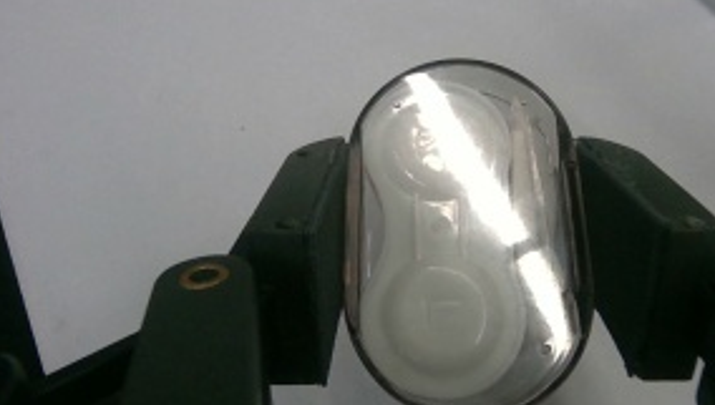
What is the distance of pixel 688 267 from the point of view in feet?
0.223

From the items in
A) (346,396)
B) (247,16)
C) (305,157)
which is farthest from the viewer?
(247,16)

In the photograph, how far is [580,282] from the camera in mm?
82

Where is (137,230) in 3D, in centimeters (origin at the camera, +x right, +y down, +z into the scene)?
(-5.7, 0.7, 15.2)

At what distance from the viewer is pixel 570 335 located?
80mm

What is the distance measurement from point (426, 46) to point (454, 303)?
0.101m

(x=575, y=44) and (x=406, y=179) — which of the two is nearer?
(x=406, y=179)

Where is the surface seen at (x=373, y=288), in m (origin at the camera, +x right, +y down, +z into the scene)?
(0.003, 0.013, 0.087)

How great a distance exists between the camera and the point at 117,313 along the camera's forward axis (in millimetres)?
143

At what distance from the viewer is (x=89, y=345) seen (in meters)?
0.141

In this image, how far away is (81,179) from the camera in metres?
0.161

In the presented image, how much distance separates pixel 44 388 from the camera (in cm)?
6.6

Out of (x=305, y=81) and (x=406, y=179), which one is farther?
(x=305, y=81)

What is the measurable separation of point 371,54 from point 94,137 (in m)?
0.083

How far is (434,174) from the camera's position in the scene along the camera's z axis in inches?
3.37

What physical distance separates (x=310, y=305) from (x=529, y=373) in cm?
3.4

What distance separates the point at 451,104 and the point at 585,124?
69 mm
